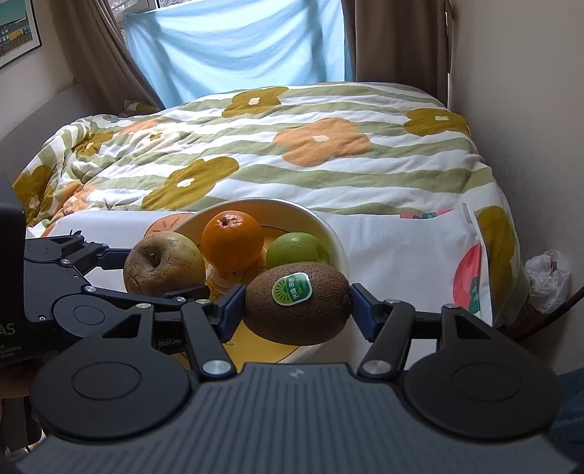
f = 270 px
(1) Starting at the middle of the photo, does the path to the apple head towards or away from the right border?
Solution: away from
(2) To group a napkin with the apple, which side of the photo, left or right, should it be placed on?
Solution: left
